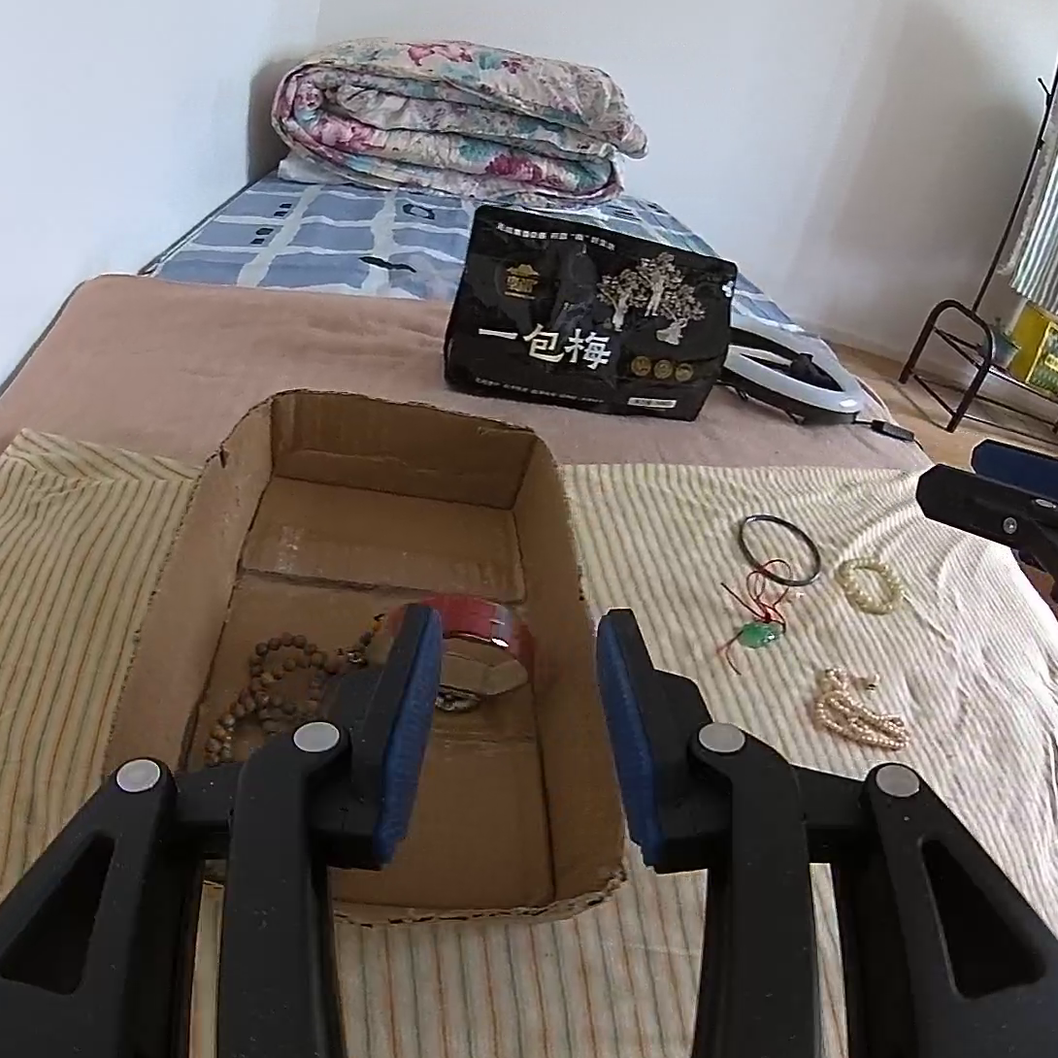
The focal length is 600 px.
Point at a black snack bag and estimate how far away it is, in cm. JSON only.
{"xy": [591, 327], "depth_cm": 48.0}
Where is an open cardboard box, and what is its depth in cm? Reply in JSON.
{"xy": [562, 541], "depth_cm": 29.1}
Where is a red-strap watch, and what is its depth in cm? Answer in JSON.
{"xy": [479, 628], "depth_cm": 23.4}
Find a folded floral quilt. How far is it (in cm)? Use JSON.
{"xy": [455, 118], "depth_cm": 101.0}
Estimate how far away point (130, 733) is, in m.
0.16
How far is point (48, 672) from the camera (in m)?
0.21
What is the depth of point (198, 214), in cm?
78.8
